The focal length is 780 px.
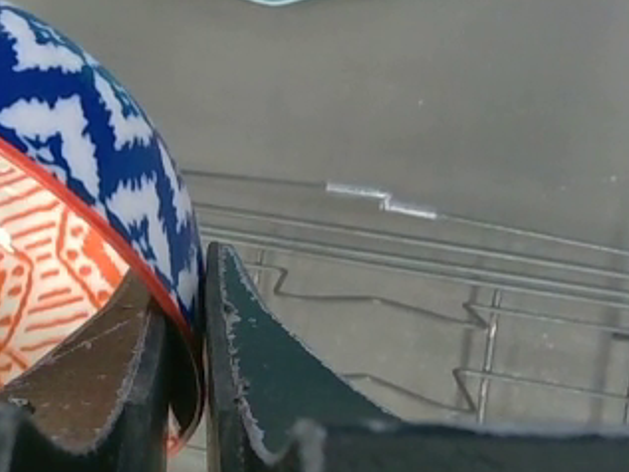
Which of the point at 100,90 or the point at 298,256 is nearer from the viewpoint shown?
the point at 100,90

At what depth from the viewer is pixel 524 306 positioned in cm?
39.0

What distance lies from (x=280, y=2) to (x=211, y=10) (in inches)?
1.75

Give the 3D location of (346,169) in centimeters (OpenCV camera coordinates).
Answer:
(1.5, -3.3, 39.0)

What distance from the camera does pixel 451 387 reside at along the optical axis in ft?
1.287

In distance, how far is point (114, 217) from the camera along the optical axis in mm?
108

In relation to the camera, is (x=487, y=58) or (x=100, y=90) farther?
(x=487, y=58)

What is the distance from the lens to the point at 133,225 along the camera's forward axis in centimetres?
11.1

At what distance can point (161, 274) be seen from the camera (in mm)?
111

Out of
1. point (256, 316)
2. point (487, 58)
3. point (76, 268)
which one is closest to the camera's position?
point (256, 316)

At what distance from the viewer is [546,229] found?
0.388m

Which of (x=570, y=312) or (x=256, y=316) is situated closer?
(x=256, y=316)

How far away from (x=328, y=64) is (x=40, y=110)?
0.966ft

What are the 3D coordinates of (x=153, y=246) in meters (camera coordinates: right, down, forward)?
(-0.024, 0.002, 0.114)

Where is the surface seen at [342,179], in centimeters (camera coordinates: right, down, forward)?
(1.3, -2.8, 39.0)

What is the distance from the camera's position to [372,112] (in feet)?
1.273

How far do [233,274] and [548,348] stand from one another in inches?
11.62

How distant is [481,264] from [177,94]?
0.172 meters

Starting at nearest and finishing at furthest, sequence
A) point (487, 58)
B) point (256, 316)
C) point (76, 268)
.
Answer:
point (256, 316)
point (76, 268)
point (487, 58)

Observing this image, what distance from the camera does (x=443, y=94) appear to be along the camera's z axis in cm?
38.7

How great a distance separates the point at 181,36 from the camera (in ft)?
1.277

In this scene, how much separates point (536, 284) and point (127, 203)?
308mm

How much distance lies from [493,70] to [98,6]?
0.203 meters
